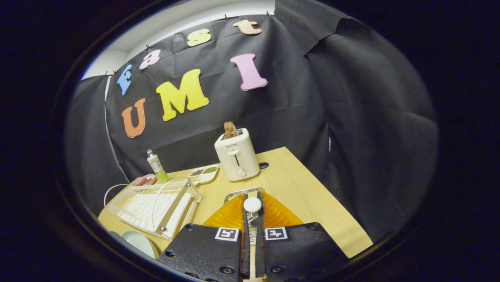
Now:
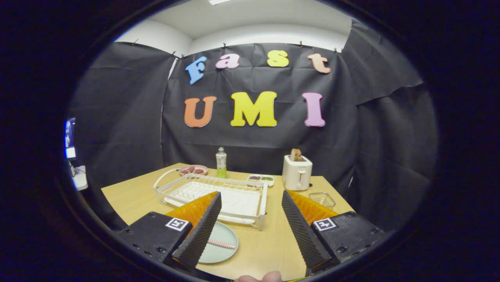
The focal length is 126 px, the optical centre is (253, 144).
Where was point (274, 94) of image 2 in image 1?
[197, 70]
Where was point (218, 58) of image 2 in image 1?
[142, 60]
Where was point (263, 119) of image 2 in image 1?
[192, 101]
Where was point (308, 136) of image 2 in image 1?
[251, 103]
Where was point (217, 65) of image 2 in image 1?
[140, 67]
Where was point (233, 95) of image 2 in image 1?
[157, 89]
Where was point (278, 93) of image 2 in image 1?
[202, 68]
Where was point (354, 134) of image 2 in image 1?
[313, 87]
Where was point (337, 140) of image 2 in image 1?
[293, 99]
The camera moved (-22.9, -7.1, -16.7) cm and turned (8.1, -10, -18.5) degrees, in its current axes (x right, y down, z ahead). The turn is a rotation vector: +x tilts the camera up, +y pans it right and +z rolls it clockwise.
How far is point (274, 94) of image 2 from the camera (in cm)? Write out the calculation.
In image 1: (197, 70)
Lens distortion: too large to triangulate
Depth by eye ≈ 88.9 cm
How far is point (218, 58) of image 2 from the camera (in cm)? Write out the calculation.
In image 1: (142, 60)
Lens distortion: too large to triangulate
Depth by eye ≈ 89.3 cm
